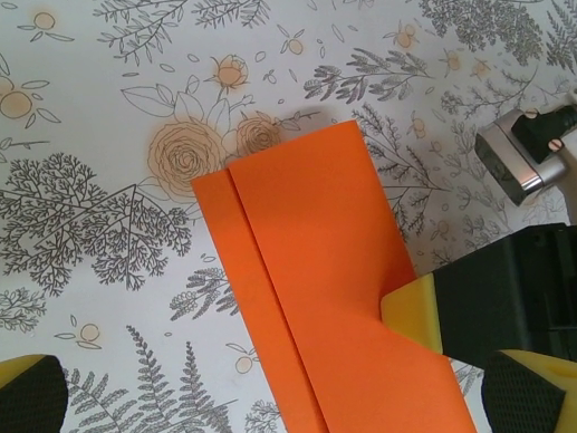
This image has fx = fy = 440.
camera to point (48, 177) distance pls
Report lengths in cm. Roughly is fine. approximately 18 centimetres
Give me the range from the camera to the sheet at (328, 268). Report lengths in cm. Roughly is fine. approximately 22 centimetres
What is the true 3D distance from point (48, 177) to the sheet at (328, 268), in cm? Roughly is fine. approximately 14 centimetres
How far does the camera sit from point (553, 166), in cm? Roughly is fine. approximately 21 centimetres
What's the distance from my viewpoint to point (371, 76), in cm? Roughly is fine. approximately 28 centimetres
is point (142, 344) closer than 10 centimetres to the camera no
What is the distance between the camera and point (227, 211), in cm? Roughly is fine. approximately 22 centimetres
